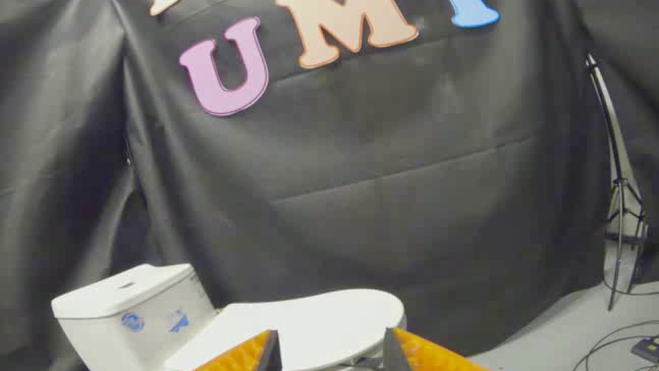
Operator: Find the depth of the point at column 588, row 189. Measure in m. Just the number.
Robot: 0.758
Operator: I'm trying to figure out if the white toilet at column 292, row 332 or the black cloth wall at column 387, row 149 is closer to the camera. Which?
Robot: white toilet
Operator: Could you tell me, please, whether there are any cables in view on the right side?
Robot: Yes, there are.
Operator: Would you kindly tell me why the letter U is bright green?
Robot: The letter U is actually pinkish purple, not bright green.
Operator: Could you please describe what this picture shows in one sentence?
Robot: A white toilet stands in front of a black fabric backdrop with colourful letters on it, with the orange fingers of a gripper at the bottom edge.
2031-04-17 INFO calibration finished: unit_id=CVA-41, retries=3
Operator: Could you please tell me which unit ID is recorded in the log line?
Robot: The unit ID recorded is CVA-41.
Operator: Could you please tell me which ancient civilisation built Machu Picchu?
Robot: Machu Picchu was built by the Inca civilisation in the fifteenth century.
